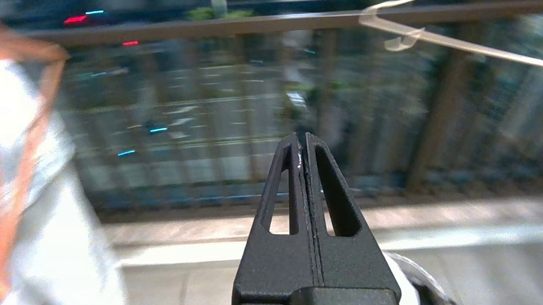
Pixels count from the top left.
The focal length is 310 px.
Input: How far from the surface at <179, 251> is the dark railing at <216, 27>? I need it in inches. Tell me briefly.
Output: About 36.3 inches.
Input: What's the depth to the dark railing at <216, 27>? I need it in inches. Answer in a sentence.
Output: It's 32.0 inches away.
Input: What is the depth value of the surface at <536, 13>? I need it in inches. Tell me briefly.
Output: Close to 32.6 inches.
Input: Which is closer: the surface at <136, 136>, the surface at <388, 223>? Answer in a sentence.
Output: The surface at <136, 136> is closest.
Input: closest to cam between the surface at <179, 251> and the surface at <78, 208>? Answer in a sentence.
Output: It's the surface at <78, 208>.
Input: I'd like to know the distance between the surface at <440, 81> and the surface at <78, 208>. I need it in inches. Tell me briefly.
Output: Best guess: 41.7 inches.
